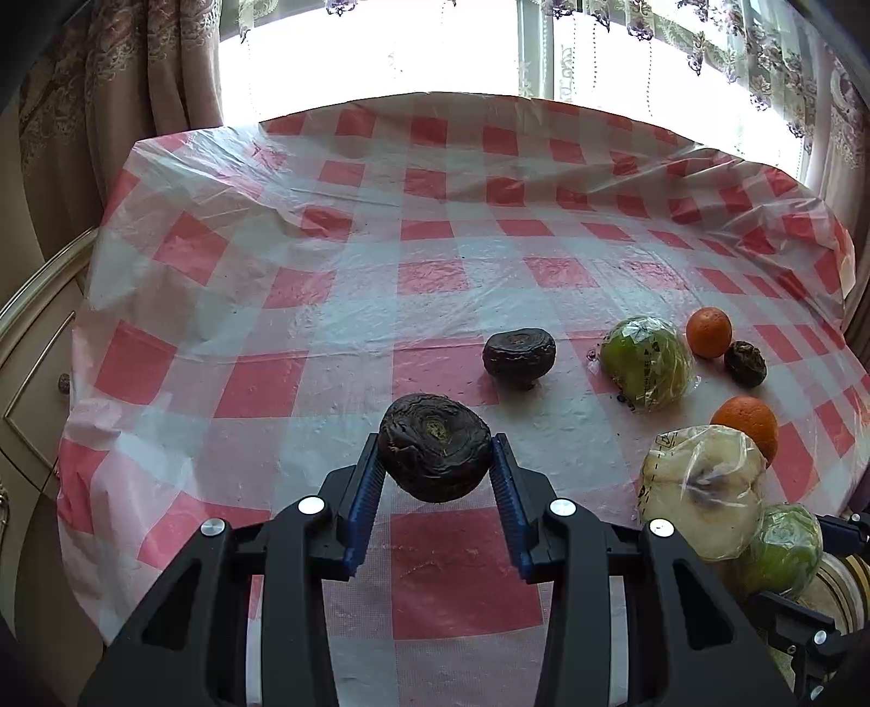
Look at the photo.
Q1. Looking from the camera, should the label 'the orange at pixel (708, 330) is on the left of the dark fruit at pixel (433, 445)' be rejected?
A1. yes

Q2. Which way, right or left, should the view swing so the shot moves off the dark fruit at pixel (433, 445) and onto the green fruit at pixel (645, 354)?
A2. right

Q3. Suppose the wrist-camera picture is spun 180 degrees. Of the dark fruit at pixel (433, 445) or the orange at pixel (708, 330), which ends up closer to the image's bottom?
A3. the orange

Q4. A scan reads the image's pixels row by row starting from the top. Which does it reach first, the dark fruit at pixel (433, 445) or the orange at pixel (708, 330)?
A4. the orange

